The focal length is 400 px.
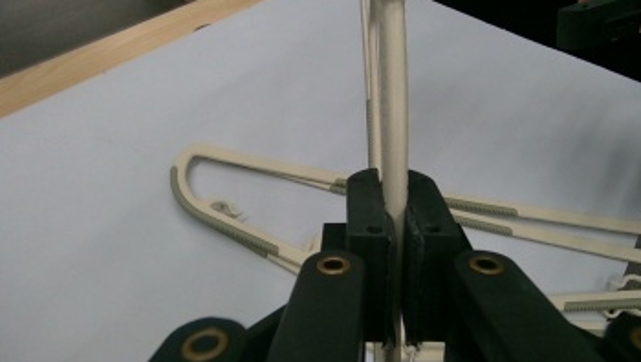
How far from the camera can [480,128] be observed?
381 mm

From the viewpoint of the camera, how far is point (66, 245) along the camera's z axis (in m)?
0.30

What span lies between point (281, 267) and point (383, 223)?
8.52 inches

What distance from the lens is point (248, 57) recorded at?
449 mm

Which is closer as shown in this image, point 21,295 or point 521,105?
point 21,295

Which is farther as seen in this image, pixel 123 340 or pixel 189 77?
pixel 189 77

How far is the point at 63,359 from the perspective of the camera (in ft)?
0.81

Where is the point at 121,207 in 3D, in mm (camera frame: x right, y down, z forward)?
(-154, 21, 319)

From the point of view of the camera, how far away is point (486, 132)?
1.238 feet

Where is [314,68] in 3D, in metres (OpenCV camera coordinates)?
(-0.006, -0.124, 0.439)

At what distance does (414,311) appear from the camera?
7.8 cm

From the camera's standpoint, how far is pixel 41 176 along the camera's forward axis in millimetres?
339

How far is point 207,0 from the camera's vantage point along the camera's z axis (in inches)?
22.51

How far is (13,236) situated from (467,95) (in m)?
0.42

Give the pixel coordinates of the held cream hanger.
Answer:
(391,77)

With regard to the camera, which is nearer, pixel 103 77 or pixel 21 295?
pixel 21 295

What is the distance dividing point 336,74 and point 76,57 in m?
0.31

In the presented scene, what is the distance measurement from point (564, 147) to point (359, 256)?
37.1cm
